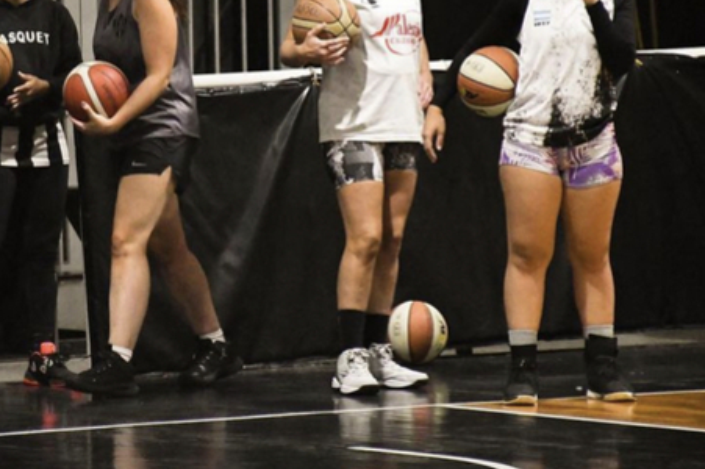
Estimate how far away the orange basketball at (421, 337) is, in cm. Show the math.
Opposite edges: (417, 300), (417, 365)
True span ≈ 29.1 cm
Span in the image = 365 - 300 = 65 px
Focal length ≈ 3950 px
Depth = focal length × true span / span in the image = 3950 × 29.1 / 65 = 1768.4 cm
